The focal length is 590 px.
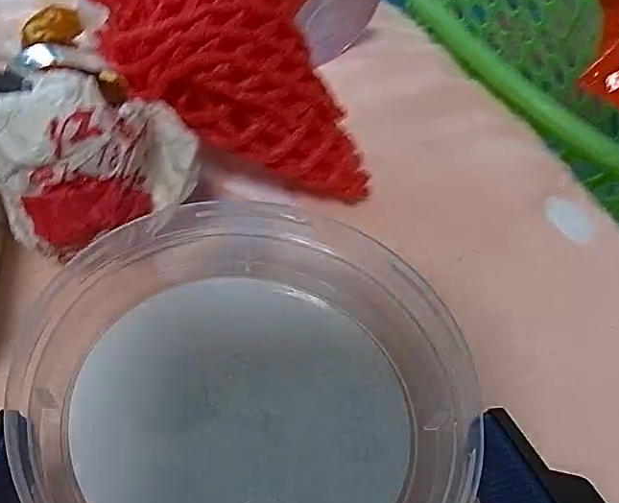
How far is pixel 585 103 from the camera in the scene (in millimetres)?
457

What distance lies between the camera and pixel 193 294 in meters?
0.117

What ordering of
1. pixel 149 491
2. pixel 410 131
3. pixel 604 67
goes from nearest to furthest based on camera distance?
pixel 149 491 → pixel 410 131 → pixel 604 67

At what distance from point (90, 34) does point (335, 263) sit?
145 millimetres

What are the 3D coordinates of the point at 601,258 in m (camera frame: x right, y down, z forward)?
(0.117, 0.003, 0.217)

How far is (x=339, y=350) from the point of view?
0.382 feet

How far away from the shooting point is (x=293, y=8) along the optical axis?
0.213m

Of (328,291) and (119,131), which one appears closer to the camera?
(328,291)

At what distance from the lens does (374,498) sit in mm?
106

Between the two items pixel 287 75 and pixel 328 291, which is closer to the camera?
pixel 328 291

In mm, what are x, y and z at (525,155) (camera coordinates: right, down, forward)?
(95, -42, 244)

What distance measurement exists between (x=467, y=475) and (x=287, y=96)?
11.6 cm

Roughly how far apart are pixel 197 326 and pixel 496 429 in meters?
0.061

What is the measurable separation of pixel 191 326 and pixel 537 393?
0.118 m

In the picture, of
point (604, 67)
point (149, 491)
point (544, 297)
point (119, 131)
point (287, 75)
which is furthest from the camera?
point (604, 67)

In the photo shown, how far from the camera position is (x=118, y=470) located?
0.335 feet

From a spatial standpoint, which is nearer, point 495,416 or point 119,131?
point 495,416

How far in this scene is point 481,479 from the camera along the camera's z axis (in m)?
0.109

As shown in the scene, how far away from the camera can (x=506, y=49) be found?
463 mm

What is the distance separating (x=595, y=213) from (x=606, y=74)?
81 mm

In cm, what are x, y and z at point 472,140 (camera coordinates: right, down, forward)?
(7.0, -4.7, 24.2)

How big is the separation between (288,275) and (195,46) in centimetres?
7.7

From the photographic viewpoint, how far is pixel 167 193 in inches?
6.21
